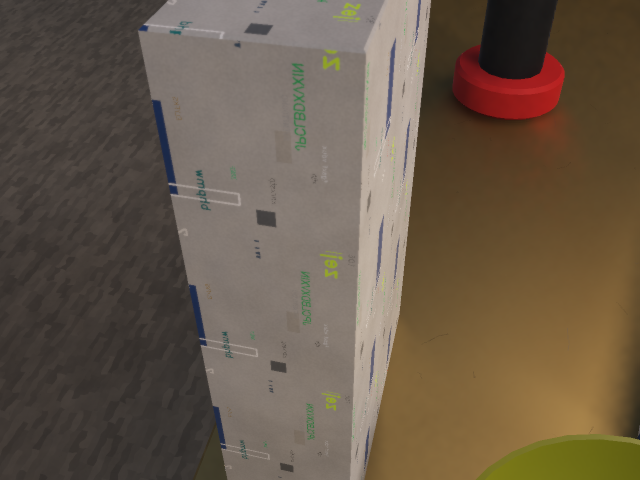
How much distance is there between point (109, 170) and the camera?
221.7cm

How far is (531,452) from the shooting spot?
33.3 centimetres

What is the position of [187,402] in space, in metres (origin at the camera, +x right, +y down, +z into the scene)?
(-0.302, 0.371, 1.538)

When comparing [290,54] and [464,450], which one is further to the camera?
[464,450]

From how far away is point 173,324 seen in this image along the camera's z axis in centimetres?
171.4

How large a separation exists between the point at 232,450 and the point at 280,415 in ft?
0.144

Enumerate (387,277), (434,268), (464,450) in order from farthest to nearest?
(434,268) > (464,450) > (387,277)

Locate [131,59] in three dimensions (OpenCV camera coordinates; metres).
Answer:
(-0.784, -0.751, 2.805)

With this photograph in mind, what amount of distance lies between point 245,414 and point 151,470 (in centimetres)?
124.2

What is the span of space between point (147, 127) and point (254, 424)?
2255 mm

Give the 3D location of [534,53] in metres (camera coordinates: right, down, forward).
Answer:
(0.209, -0.181, 0.656)

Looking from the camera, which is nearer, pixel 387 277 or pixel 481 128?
pixel 387 277

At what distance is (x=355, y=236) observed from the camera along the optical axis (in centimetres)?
20.4

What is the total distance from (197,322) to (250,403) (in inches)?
1.92

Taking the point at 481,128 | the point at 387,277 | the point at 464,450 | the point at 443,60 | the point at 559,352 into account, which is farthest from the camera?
the point at 443,60

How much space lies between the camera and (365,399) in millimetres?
314

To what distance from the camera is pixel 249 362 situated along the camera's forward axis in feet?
0.852

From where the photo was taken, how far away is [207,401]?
1540mm

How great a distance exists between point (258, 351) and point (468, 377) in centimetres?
23.1

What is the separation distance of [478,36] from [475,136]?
225mm

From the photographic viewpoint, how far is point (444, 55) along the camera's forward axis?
788 millimetres

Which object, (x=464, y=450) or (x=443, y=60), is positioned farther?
(x=443, y=60)

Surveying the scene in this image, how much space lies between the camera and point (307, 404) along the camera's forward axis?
269 millimetres
